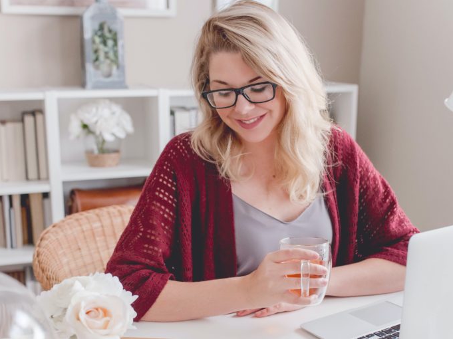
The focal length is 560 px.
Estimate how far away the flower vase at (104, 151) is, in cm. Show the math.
Opposite edges: (84, 152), (120, 152)
True size ≈ 16.9 cm
Size in pixels = 120 − 84 = 36 px
Depth = focal length × true size ÷ size in pixels = 560 × 16.9 ÷ 36 = 262.9 cm
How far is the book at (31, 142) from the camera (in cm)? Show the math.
Opposite edges: (28, 112), (32, 180)
True size ≈ 30.7 cm
Size in pixels = √((32 − 28)² + (180 − 112)²) = 68 px
Depth = focal length × true size ÷ size in pixels = 560 × 30.7 ÷ 68 = 252.8 cm
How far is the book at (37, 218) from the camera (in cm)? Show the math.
Opposite edges: (31, 193), (35, 243)
True size ≈ 23.2 cm
Size in pixels = √((35 − 31)² + (243 − 193)²) = 50 px
Depth = focal length × true size ÷ size in pixels = 560 × 23.2 ÷ 50 = 259.8 cm
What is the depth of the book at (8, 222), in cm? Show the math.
Opposite edges: (6, 195), (10, 248)
True size ≈ 24.3 cm
Size in pixels = √((10 − 6)² + (248 − 195)²) = 53 px
Depth = focal length × true size ÷ size in pixels = 560 × 24.3 ÷ 53 = 256.8 cm
